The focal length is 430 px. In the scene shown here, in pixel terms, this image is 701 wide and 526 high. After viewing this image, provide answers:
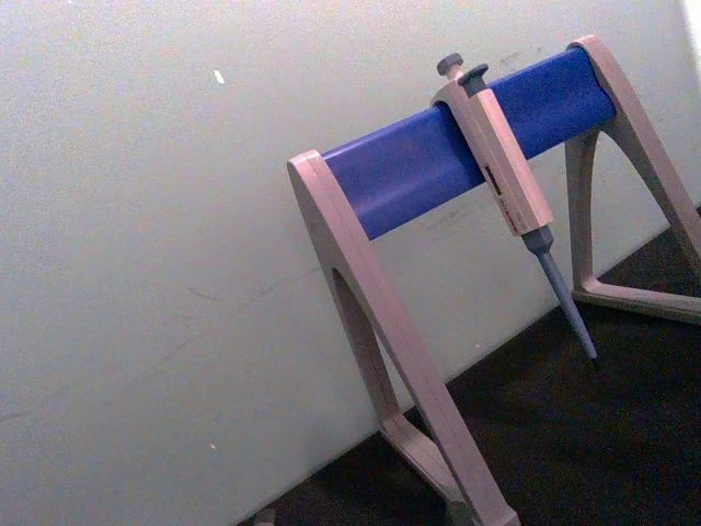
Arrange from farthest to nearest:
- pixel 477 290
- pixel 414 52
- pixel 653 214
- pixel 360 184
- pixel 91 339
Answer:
pixel 653 214, pixel 477 290, pixel 414 52, pixel 91 339, pixel 360 184

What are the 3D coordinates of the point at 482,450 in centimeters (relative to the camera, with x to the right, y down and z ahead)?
(8.2, 12.3, 27.0)

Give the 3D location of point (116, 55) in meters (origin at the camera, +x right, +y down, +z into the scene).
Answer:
(-0.168, -0.143, 0.305)

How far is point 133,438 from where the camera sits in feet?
1.182

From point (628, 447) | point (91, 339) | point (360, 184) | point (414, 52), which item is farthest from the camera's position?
point (414, 52)

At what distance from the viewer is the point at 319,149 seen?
14.35 inches

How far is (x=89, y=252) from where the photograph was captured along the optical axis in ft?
1.062

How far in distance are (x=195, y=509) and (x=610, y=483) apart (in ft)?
1.123

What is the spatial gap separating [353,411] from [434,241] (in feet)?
0.602

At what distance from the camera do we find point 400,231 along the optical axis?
0.403 meters

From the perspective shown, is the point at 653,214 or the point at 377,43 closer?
the point at 377,43

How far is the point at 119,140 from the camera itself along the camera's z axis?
31.6cm

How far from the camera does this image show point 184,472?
1.246 feet

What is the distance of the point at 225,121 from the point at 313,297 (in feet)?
0.544

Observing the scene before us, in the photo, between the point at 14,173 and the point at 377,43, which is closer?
the point at 14,173

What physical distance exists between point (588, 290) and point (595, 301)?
0.011m

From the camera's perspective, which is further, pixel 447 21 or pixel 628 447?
pixel 447 21

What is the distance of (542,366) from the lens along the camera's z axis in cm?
30.9

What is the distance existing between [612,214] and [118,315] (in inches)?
19.41

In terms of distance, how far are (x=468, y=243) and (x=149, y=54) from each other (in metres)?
0.318

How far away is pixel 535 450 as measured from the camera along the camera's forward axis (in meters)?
0.254

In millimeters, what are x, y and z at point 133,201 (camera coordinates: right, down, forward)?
(-167, -42, 327)

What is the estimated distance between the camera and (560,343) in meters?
0.323
